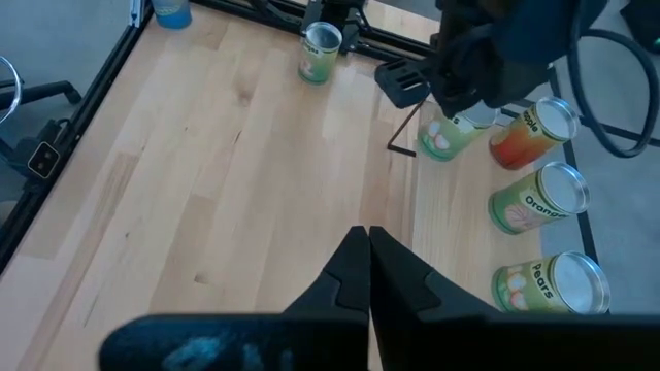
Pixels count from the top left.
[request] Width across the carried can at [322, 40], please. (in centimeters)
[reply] Looks like 6.5 centimeters.
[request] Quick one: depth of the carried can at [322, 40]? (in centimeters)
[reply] It's 62.7 centimeters away.
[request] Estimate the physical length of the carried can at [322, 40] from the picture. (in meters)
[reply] Maybe 0.118 meters.
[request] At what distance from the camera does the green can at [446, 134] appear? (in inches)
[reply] The green can at [446, 134] sits about 18.3 inches away.
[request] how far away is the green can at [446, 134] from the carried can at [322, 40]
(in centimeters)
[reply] approx 31.2 centimeters
